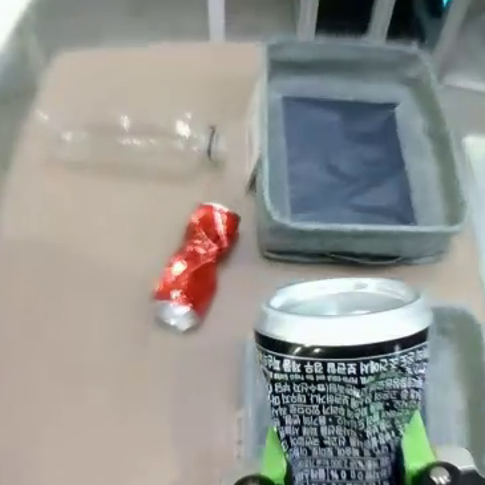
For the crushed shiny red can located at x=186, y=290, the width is 48 mm.
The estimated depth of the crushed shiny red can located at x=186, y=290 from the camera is 459 mm.
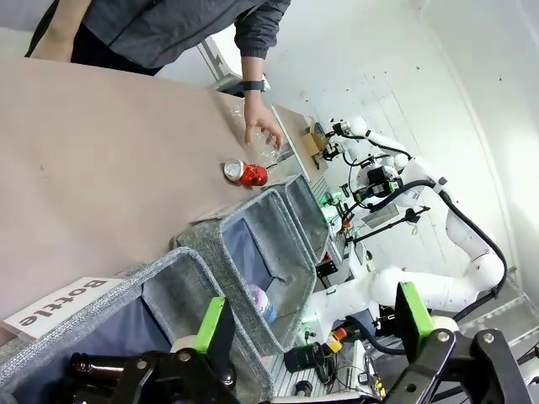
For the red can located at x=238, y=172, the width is 46 mm.
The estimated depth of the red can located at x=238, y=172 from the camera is 665 mm.
